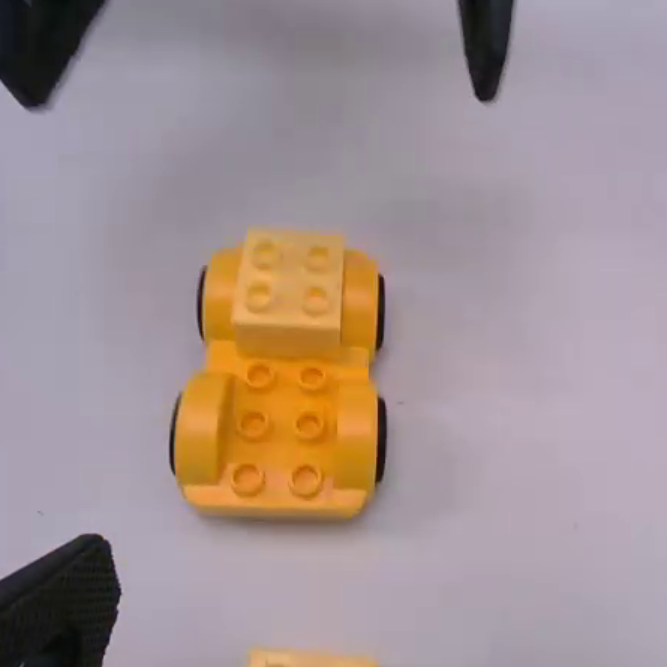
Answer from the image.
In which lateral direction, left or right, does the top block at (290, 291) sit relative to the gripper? I'm going with left.
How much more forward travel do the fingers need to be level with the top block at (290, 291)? The top block at (290, 291) is 0.093 m ahead.
